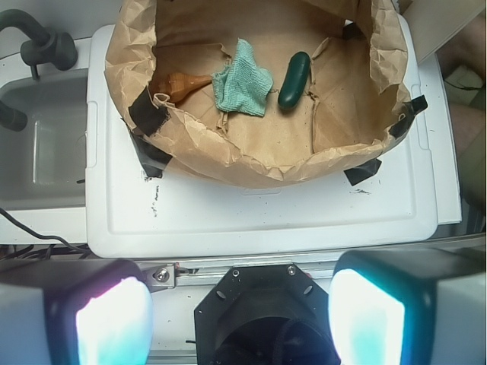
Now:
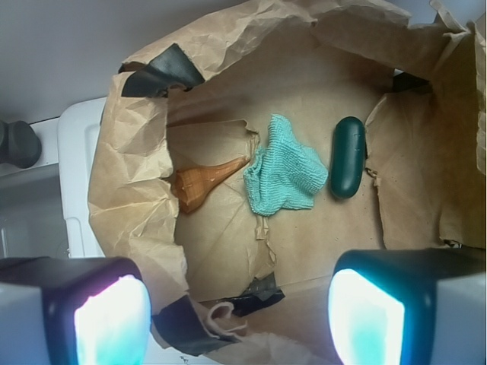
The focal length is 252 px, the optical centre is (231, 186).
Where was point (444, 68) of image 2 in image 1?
[362, 10]
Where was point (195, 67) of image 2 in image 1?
out of view
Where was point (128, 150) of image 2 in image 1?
[132, 25]
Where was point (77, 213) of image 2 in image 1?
[97, 98]
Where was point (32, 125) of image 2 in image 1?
[74, 41]
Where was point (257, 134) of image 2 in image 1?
[230, 58]
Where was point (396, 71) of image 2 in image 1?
[346, 22]
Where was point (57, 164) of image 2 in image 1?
[87, 68]
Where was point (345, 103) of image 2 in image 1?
[303, 45]
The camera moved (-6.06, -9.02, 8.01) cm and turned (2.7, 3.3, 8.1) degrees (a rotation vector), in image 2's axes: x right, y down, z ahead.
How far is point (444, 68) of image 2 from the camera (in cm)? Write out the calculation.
In image 1: (362, 10)
Lens distortion: too large to triangulate
Depth ≈ 15.8 cm
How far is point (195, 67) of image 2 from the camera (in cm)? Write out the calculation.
In image 1: out of view, so can't triangulate
Depth ≈ 12.4 cm
